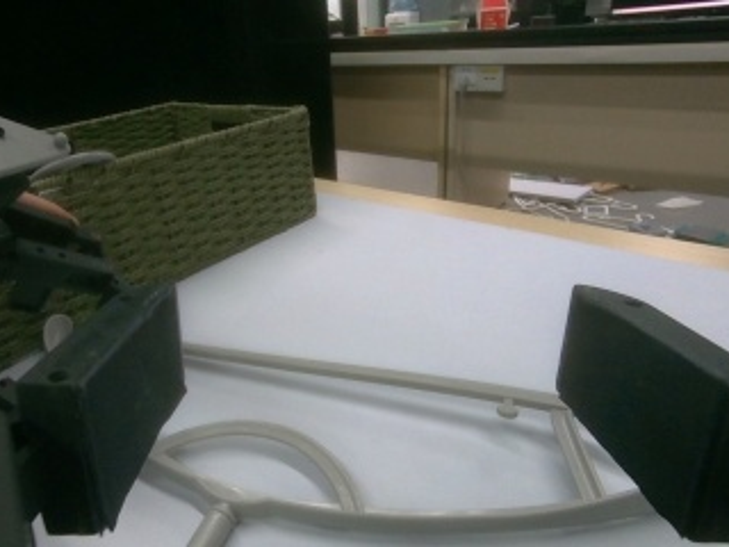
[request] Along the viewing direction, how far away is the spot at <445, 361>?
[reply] Roughly 331 millimeters
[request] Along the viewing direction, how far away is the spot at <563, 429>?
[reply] Roughly 271 millimeters
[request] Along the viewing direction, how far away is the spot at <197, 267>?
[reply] Roughly 454 millimeters
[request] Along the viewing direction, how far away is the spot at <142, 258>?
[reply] Roughly 407 millimeters
